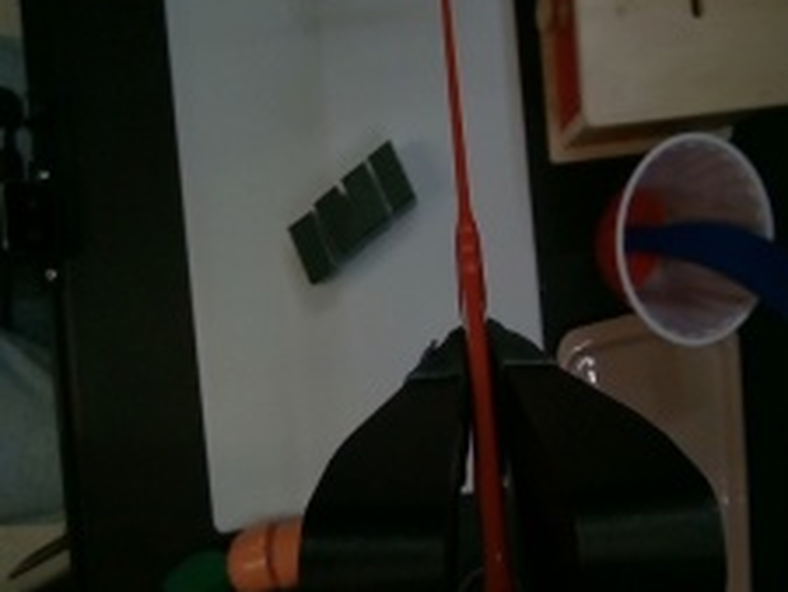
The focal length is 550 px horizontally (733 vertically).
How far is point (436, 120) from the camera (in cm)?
43.8
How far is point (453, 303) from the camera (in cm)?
43.9
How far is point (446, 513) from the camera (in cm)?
7.3
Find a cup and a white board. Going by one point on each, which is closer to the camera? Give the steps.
Cup: pixel (688, 176), depth ≈ 37.8 cm
White board: pixel (281, 85), depth ≈ 43.3 cm
Depths: 37.8 < 43.3
Closer: cup
